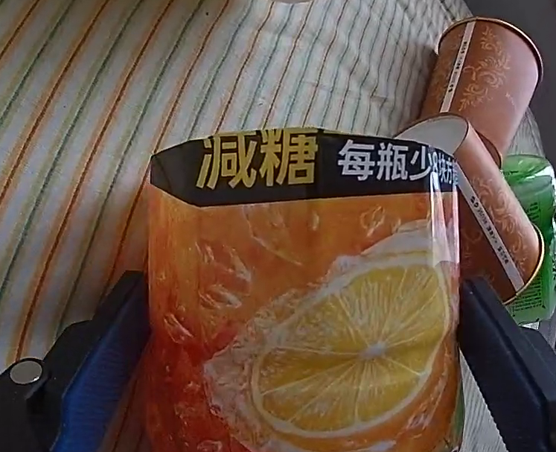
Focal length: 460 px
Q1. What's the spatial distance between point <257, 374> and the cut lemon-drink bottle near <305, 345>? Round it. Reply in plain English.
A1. I'd say 1 cm.

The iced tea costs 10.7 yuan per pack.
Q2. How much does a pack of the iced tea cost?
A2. A pack of the iced tea costs 10.7 yuan.

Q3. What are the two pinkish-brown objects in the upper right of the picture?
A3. Cylindrical containers, like paper cups

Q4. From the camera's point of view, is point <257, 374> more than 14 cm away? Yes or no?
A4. No

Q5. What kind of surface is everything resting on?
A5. The things are on a light-coloured fabric with orange and green stripes.

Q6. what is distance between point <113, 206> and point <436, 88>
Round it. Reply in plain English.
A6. That's roughly 19 cm.

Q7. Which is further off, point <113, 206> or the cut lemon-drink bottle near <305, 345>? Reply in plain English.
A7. The farther one is point <113, 206>.

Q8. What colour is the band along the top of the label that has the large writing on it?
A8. Black

